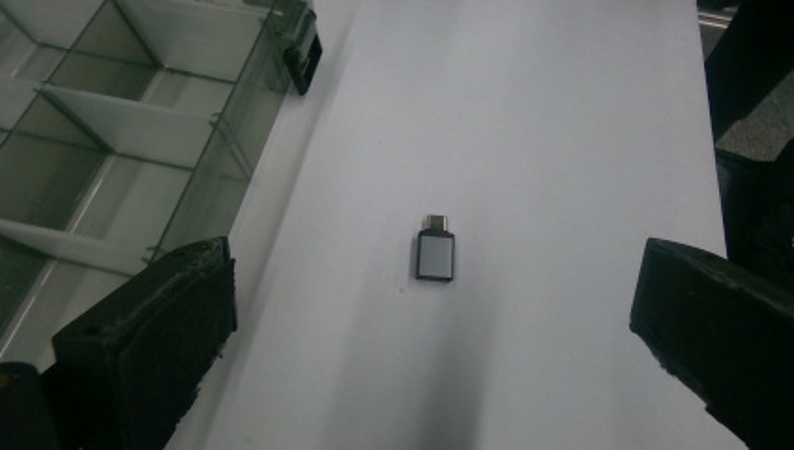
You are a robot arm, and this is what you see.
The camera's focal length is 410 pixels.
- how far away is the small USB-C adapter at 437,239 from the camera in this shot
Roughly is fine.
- It's roughly 6 in from the lens.
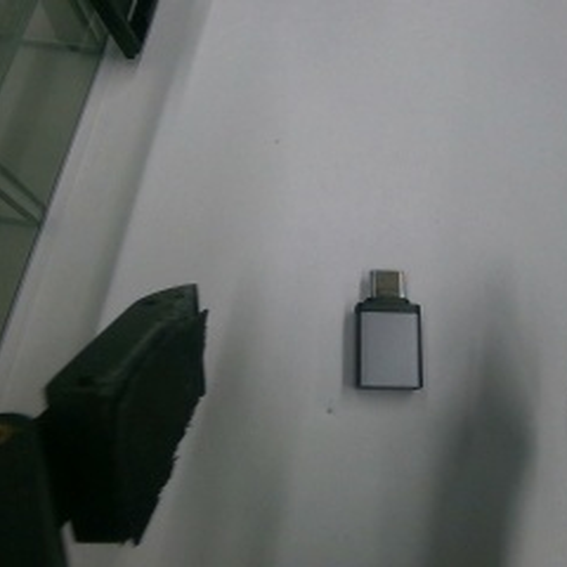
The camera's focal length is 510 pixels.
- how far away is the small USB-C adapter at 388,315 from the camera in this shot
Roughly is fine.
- It's roughly 4 in from the lens.
